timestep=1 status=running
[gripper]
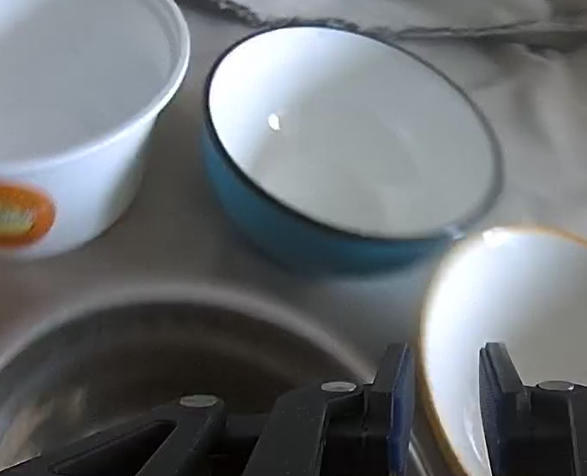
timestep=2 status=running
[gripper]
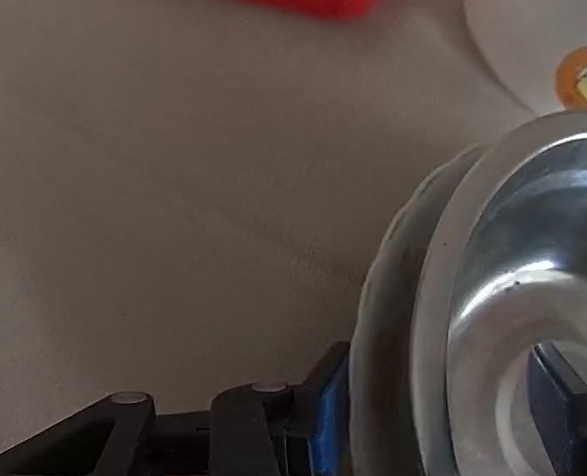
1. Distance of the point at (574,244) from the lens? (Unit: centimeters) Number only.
18.9
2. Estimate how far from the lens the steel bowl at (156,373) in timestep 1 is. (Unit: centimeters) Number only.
21.8
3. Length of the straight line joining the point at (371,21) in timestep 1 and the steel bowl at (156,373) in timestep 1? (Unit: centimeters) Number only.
34.0
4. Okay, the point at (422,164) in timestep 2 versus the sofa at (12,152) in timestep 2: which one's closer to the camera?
sofa at (12,152) in timestep 2
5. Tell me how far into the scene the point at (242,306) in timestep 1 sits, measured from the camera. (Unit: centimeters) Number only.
21.8
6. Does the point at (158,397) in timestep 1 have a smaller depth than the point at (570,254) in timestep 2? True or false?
False
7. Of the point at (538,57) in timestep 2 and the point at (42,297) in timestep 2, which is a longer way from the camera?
point at (538,57) in timestep 2
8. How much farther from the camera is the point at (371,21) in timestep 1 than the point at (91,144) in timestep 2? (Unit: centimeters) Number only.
27.0
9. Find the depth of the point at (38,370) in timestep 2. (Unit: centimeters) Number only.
16.3
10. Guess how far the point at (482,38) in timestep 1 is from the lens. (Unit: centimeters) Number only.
49.6
